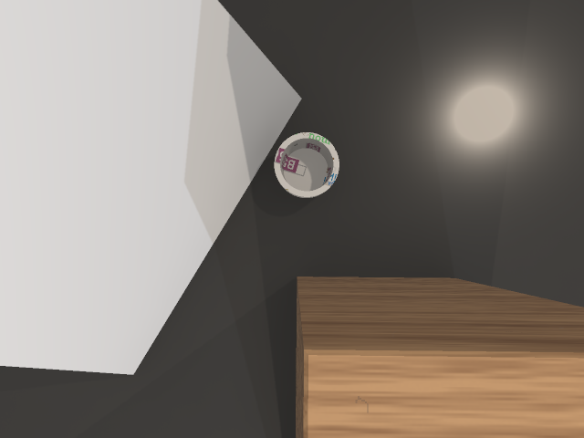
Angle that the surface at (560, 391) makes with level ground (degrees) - 0°
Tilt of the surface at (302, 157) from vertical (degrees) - 90°
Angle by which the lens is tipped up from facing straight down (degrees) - 2°
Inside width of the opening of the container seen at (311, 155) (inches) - 1 inch
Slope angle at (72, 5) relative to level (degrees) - 60°
